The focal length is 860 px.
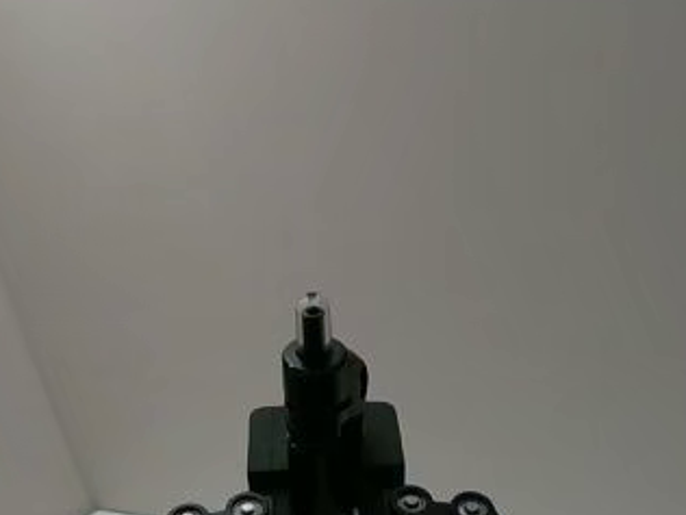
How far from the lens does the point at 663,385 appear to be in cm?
48.0

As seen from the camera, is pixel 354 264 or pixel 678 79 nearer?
pixel 678 79

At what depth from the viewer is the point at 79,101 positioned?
29.65 inches

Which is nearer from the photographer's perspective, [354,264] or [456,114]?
[456,114]

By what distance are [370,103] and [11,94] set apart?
459mm

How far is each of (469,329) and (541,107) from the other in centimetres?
15.9

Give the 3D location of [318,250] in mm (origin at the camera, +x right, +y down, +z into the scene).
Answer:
(-19, -6, 624)

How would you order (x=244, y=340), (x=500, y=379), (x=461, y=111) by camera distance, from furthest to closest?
(x=244, y=340) → (x=500, y=379) → (x=461, y=111)

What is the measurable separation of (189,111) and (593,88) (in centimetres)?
33.3

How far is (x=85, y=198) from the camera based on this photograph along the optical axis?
807mm

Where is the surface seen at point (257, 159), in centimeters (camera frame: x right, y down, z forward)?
(-6.4, -7.3, 63.0)

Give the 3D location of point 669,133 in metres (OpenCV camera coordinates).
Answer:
(0.160, -0.061, 0.424)

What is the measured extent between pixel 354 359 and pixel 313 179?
0.45 metres

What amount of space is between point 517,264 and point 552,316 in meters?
0.04

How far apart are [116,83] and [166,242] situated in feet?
0.47

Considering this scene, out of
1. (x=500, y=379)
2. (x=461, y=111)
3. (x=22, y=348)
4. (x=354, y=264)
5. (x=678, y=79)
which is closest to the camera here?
(x=678, y=79)

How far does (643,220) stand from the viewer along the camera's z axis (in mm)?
451

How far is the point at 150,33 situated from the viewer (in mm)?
657

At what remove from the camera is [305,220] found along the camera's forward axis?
0.62m

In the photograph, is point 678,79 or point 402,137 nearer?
point 678,79

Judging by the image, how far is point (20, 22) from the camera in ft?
2.54

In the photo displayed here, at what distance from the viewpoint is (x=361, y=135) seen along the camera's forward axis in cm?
55.6

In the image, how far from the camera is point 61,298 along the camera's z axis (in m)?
0.92
